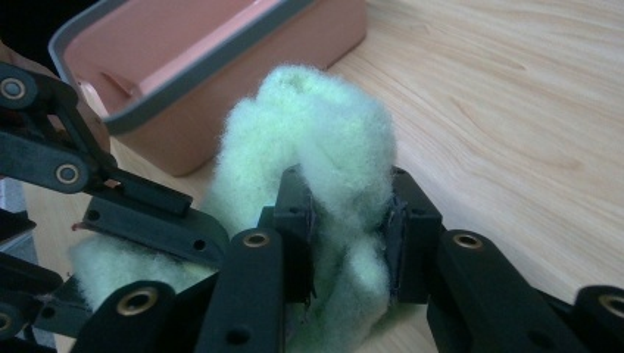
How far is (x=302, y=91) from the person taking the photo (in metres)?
0.09

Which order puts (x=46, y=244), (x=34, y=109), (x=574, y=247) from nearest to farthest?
(x=34, y=109)
(x=574, y=247)
(x=46, y=244)

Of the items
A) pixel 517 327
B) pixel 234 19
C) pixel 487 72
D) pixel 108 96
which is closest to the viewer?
pixel 517 327

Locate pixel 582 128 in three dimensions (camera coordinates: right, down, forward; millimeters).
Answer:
(186, -33, 218)

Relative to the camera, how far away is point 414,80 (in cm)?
27.8

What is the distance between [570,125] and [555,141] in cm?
1.8

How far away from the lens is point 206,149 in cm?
27.9

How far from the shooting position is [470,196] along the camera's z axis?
0.702 ft

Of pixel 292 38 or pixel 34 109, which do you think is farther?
pixel 292 38

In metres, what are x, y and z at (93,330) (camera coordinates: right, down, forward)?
(-0.033, 0.023, 0.048)

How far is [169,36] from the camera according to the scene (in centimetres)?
37.0

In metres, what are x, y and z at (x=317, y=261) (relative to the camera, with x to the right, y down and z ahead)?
(0.001, 0.022, 0.084)

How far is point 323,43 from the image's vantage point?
0.945ft

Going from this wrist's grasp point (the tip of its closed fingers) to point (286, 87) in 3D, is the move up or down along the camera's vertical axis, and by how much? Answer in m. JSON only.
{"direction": "up", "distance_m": 0.031}

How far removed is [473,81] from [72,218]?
14.93 inches

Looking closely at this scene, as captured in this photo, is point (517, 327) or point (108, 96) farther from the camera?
point (108, 96)

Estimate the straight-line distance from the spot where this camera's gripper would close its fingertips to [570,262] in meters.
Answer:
0.16

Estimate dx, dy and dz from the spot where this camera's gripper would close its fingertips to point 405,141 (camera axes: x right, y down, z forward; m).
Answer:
(0.064, -0.033, 0.137)

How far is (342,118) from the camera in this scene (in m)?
0.08

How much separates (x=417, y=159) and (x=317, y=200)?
0.576 ft

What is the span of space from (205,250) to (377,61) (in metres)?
0.27

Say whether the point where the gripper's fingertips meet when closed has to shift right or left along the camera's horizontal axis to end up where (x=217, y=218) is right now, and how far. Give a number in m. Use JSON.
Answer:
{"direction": "left", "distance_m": 0.037}

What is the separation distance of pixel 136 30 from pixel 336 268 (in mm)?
376

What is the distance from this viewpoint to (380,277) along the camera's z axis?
0.08m

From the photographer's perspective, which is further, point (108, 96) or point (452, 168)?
point (108, 96)

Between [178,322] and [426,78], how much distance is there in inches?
10.84

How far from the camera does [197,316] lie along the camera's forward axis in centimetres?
6.1
